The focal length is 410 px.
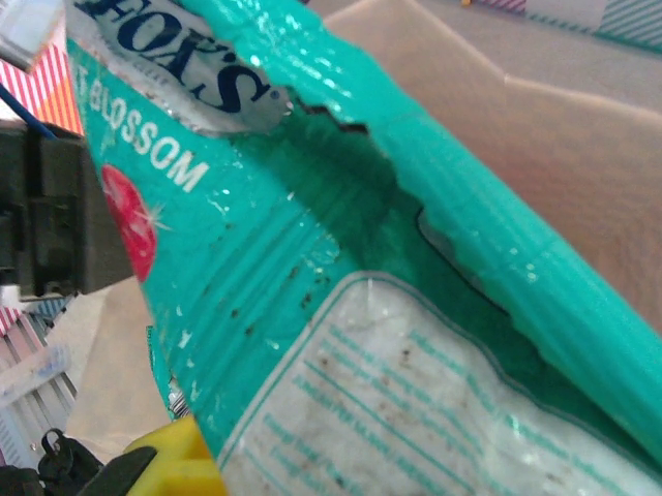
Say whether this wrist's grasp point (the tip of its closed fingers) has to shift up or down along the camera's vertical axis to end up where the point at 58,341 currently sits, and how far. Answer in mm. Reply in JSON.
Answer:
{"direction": "down", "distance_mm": 97}

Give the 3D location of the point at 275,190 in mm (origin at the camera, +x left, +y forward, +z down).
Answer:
(8, 62, -9)

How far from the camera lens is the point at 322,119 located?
0.205ft

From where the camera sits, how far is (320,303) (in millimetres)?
55

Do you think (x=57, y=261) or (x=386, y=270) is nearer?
(x=386, y=270)

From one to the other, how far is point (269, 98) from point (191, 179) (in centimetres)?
1.8

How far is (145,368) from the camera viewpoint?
0.643ft

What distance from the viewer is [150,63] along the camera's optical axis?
68 millimetres

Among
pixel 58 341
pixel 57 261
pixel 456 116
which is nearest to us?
pixel 57 261

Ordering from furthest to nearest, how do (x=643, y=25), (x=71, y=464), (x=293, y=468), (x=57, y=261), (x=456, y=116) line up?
(x=71, y=464)
(x=643, y=25)
(x=456, y=116)
(x=57, y=261)
(x=293, y=468)

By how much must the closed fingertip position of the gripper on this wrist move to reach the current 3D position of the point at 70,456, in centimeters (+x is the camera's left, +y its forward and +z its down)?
(31.3, 39.8, 21.8)

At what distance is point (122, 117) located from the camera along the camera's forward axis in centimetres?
6.8

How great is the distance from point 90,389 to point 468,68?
22.2 cm

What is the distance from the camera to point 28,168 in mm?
136

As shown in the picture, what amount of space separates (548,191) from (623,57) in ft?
1.13

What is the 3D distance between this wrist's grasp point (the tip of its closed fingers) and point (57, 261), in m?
0.13

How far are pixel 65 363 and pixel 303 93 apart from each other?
63.5 centimetres

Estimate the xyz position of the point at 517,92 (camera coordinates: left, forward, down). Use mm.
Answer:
(-80, 169, -66)

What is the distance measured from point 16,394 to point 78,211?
0.57 meters

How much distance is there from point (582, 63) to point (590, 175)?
34.6 centimetres

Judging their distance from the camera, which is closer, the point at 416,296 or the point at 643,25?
the point at 416,296

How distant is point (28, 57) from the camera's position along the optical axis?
0.456ft

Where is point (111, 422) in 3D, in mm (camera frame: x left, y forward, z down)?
(99, 185, 80)

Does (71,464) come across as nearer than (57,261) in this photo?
No

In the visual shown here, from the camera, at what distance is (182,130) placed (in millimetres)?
65

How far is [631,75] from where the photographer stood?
414mm

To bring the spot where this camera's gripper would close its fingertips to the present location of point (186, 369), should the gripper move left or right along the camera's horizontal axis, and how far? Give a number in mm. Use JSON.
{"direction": "left", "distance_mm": 22}
